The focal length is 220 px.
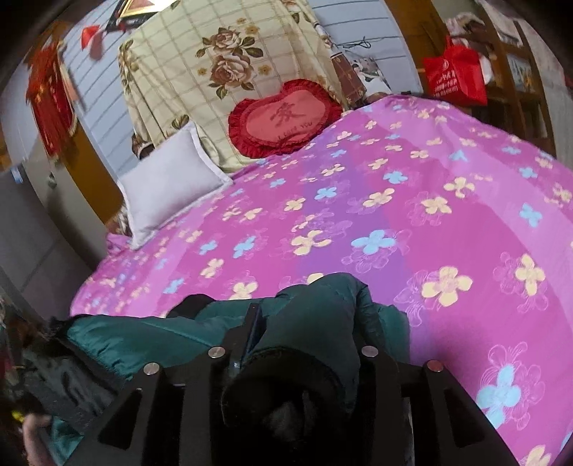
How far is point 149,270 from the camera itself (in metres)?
0.43

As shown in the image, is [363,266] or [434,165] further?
[434,165]

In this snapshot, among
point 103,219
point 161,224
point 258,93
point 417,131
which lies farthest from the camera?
point 103,219

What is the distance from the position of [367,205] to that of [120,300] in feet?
1.80

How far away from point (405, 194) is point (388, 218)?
2.12 inches

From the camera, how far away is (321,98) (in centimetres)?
73.5

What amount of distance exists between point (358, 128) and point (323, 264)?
541 mm

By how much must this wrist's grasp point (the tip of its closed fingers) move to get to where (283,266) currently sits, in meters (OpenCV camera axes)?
(-0.007, -0.023, 0.122)

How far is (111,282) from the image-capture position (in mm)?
533

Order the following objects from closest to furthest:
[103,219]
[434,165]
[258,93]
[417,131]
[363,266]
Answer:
[363,266] → [434,165] → [417,131] → [258,93] → [103,219]

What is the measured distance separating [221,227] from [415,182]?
0.34 m

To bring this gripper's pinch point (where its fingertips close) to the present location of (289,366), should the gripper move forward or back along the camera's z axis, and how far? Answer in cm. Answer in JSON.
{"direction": "back", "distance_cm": 6.1}

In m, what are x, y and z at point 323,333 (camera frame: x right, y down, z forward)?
(0.015, 0.033, 0.088)

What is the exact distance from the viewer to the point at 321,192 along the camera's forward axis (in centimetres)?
34.2

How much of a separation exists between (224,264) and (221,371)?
24.8 cm

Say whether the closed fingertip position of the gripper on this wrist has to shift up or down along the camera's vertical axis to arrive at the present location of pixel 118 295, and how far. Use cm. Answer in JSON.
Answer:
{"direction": "down", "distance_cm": 6.8}

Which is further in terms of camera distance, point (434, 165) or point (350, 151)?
point (350, 151)

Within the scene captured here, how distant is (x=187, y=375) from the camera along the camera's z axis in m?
0.07

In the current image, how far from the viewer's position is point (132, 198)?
68.4cm

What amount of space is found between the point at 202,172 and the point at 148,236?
0.29m

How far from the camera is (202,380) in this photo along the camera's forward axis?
2.56 inches

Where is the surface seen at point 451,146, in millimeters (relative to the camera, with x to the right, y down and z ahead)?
(294, -195, 282)

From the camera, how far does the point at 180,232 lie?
1.716 feet

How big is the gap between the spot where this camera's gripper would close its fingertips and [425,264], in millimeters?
129

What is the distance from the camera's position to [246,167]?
75.7 centimetres

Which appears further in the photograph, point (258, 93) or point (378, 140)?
point (258, 93)

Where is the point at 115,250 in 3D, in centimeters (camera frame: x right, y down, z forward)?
(-76.3, -1.8, 75.9)
